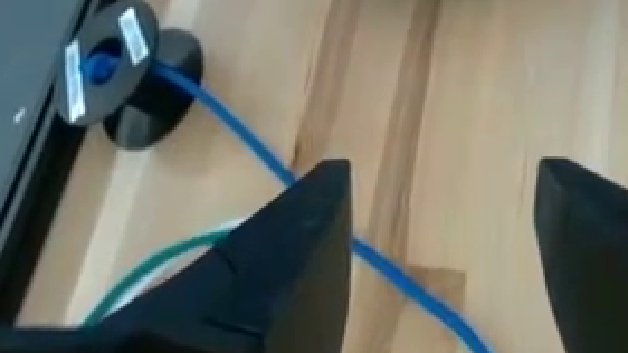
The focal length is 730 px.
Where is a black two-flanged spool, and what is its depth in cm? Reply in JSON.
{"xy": [110, 92], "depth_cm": 33.6}
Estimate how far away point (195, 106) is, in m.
0.354
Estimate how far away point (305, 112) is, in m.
0.319
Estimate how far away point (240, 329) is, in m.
0.060
